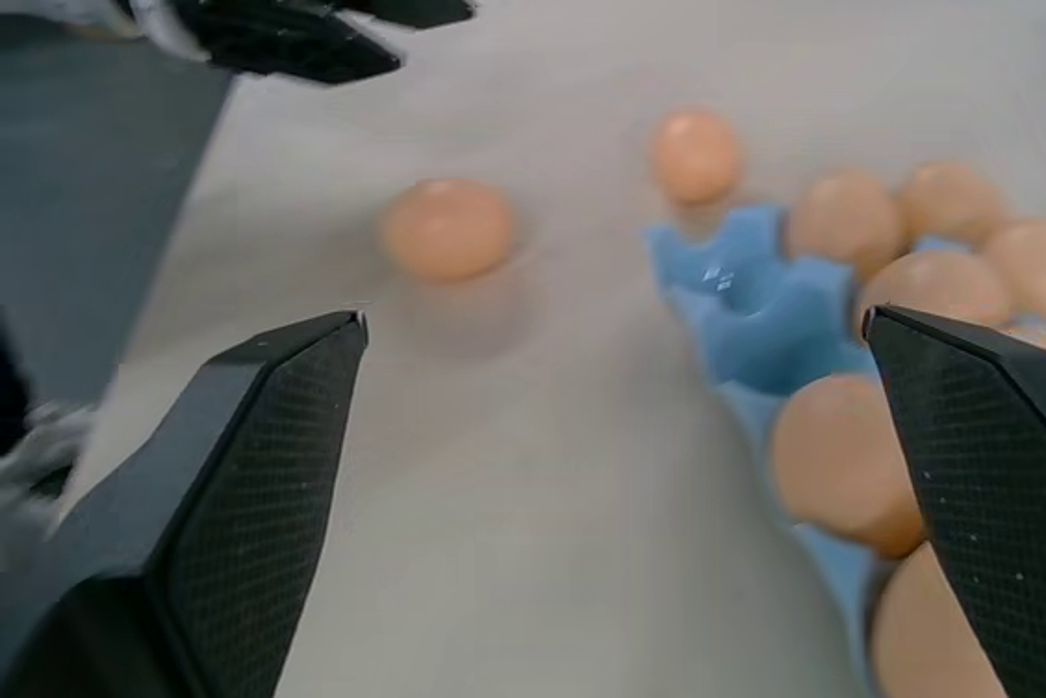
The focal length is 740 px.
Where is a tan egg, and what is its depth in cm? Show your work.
Pixel: (839, 468)
Endpoints: (812, 382), (859, 541)
Apparent size = √((859 − 812)² + (541 − 382)²) = 166 px
Real size ≈ 4.0 cm
Distance = focal length × real size ÷ apparent size = 740 × 4.0 ÷ 166 = 17.8 cm
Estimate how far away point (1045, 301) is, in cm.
22.9
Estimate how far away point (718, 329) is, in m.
0.23
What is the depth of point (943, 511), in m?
0.08
